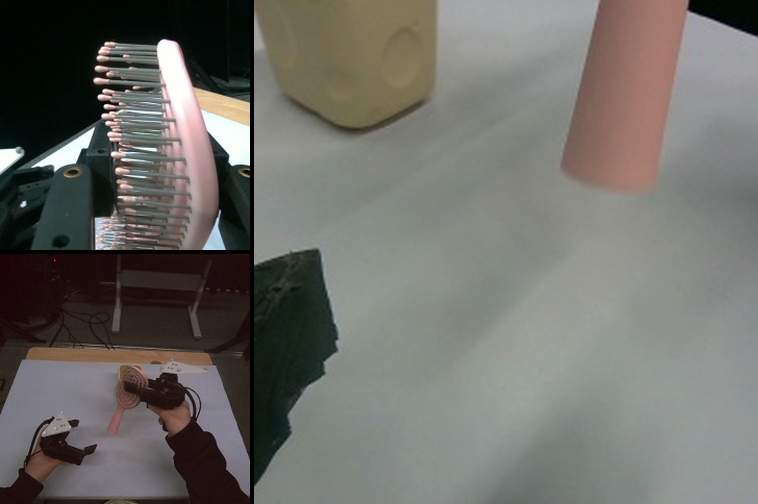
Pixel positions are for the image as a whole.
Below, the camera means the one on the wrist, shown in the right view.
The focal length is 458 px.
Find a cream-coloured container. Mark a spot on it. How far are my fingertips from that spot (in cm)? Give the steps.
Where the fingertips would meet: at (548, 282), depth ≈ 11.4 cm
Cream-coloured container: at (349, 57), depth ≈ 24.0 cm
Forward = object depth - fingertip depth = 24.0 - 11.4 = 12.6 cm
Right of the fingertips ≈ -9.5 cm
Down from the fingertips ≈ -11.0 cm
Total distance = sqrt(forward^2 + right^2 + down^2) = sqrt(12.6^2 + (-9.5)^2 + (-11.0)^2) = 19.2 cm
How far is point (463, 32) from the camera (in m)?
0.392
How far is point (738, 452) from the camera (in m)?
0.179
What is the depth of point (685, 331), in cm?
21.5
